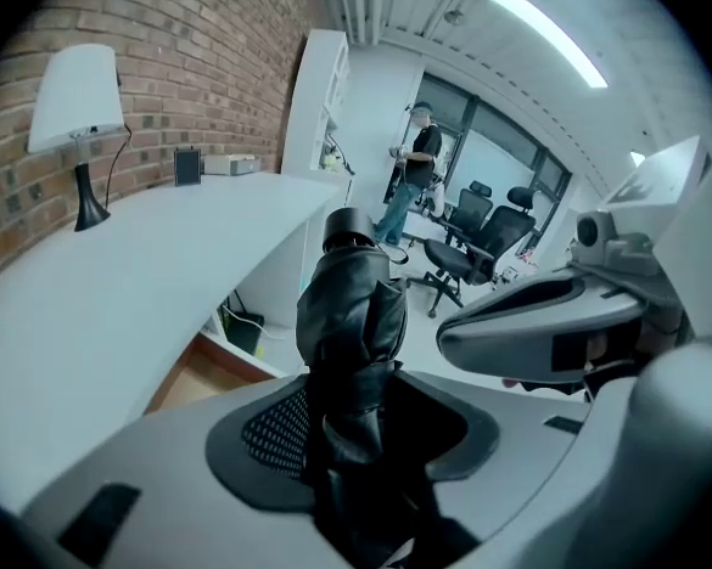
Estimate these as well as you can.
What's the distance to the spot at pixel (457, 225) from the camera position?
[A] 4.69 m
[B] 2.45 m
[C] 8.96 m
B
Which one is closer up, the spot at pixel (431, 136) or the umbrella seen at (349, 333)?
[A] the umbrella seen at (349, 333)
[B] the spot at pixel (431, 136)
A
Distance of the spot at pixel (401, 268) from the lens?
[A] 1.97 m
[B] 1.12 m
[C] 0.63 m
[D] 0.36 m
A
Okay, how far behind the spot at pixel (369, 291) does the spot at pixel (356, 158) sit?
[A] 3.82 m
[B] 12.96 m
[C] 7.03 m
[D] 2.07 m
D
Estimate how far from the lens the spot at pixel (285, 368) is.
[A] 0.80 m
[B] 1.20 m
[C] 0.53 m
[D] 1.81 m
A
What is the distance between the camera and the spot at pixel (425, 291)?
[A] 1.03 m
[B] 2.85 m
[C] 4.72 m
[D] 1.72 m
D
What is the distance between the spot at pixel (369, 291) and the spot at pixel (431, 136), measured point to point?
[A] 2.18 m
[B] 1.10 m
A
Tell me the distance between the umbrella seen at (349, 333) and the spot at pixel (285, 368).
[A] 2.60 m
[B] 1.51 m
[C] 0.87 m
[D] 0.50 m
C
